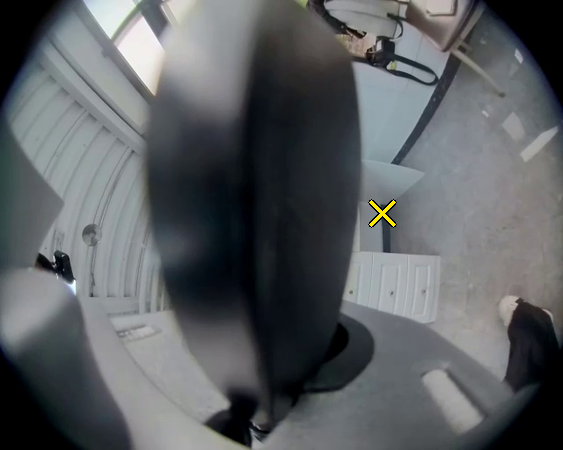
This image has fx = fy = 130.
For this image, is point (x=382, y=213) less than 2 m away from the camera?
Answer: yes
